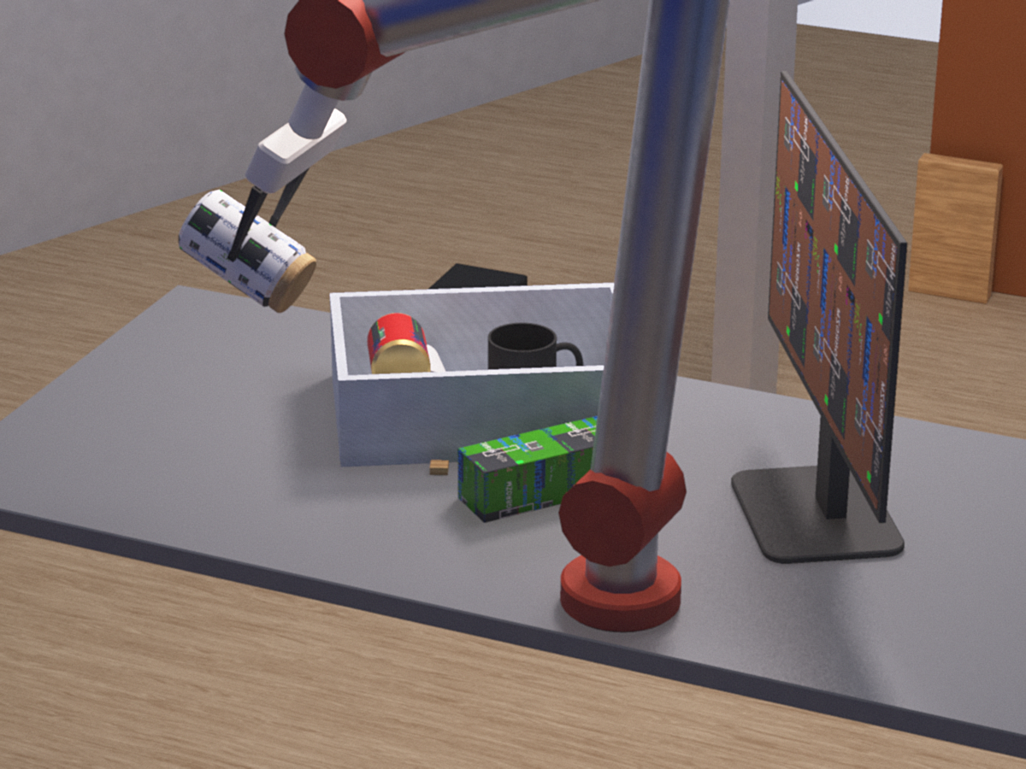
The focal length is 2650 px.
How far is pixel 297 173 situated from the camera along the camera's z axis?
2.945 m

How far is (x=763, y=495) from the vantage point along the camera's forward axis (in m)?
3.202

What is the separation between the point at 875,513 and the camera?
113.79 inches

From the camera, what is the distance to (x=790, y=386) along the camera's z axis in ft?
18.474

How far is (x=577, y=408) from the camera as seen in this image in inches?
129.12

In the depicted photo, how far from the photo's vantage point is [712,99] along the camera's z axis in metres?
2.682

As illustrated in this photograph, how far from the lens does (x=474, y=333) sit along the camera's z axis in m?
3.495

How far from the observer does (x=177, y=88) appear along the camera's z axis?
6.438m

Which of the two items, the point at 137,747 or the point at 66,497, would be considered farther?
the point at 137,747

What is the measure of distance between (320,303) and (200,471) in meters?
2.745

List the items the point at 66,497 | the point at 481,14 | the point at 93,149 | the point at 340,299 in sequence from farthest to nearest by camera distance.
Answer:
the point at 93,149, the point at 340,299, the point at 66,497, the point at 481,14

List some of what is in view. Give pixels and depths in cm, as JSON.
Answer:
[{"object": "jar", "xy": [259, 255], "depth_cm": 300.1}, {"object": "block", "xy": [439, 467], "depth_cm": 325.8}]

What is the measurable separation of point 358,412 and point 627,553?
50.3 centimetres

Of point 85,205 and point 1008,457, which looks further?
point 85,205

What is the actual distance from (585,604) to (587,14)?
15.101 ft

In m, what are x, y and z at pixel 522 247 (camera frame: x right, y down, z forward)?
(0.023, -0.327, 6.298)

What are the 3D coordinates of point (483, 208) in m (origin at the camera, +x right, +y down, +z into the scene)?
(-0.073, -0.432, 6.512)

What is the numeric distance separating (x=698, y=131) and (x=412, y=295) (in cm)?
85.1
